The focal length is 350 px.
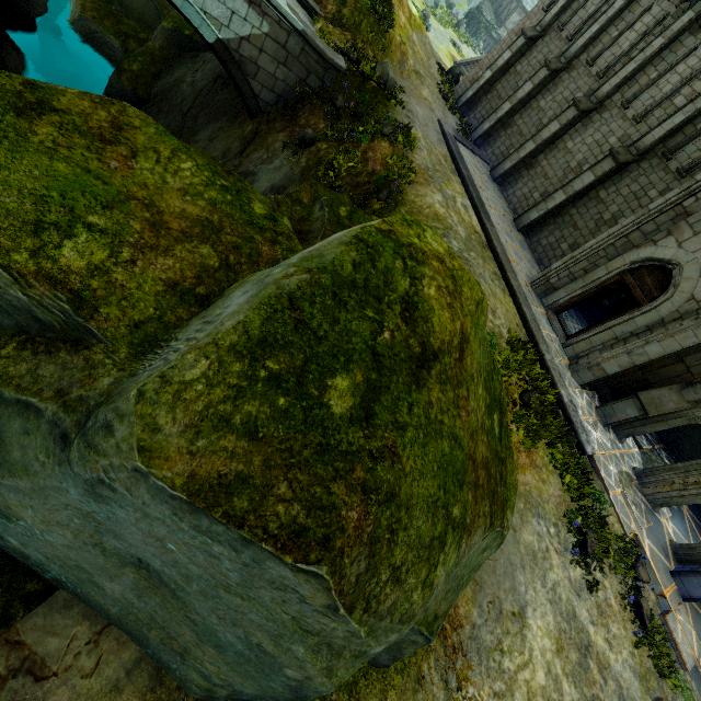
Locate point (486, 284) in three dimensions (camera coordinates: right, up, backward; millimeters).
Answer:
(4383, 2130, -11266)

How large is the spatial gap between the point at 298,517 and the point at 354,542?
1.24 feet

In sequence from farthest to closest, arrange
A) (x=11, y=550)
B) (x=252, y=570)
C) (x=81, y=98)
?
(x=81, y=98) → (x=11, y=550) → (x=252, y=570)

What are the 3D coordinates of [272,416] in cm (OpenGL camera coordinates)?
(-50, -42, -223)

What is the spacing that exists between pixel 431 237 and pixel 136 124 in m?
3.47

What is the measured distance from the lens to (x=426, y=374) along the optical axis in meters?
2.74

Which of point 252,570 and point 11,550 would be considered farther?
point 11,550

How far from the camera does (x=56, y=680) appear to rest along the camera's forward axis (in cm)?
306

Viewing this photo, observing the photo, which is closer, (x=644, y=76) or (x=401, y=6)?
(x=644, y=76)

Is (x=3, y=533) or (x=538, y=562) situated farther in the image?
(x=538, y=562)

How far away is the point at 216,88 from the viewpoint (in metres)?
14.9

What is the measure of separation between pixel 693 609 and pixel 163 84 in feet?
87.4

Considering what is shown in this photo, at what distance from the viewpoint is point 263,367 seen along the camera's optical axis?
2.33m

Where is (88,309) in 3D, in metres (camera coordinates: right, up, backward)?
(-2.10, 0.33, -2.80)

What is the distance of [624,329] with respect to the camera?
11641mm

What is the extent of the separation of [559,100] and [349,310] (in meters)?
20.8

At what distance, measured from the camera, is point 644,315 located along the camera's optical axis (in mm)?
11273

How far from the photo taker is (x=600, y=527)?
891 cm

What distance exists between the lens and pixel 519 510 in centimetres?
785

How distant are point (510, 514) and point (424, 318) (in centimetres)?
352

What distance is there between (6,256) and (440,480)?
3771 mm

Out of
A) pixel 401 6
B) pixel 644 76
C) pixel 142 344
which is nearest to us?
pixel 142 344

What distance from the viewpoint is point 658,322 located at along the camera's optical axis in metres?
11.0
